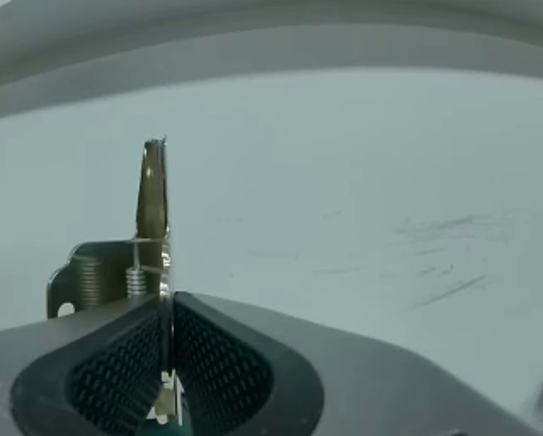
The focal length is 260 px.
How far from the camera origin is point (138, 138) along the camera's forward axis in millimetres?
368

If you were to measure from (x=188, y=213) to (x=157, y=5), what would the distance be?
15.12 inches

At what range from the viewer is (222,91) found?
384mm

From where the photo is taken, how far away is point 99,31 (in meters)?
0.345

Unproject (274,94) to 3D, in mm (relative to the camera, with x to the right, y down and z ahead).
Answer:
(15, -195, 395)

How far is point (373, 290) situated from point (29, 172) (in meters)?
0.639

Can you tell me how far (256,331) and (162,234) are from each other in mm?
69

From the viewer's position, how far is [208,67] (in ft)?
1.253

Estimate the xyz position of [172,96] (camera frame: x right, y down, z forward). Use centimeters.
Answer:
(-15.6, -20.4, 37.4)

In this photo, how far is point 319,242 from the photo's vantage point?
0.400 m

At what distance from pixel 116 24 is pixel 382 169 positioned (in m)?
0.550

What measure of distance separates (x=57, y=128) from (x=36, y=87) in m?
0.136

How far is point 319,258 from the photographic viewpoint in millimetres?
399

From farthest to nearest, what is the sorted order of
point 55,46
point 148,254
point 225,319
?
point 55,46 → point 148,254 → point 225,319

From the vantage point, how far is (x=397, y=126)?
41.8 cm

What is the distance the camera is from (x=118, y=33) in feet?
1.177

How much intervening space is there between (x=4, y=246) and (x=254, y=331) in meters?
0.565

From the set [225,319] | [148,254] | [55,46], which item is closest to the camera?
[225,319]

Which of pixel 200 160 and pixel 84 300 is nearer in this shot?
pixel 84 300

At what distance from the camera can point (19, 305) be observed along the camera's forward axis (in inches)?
13.20

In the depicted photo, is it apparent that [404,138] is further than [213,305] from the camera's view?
Yes

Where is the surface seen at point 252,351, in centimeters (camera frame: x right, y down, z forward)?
(-0.3, 3.9, 7.4)

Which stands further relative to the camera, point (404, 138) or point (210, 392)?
point (404, 138)
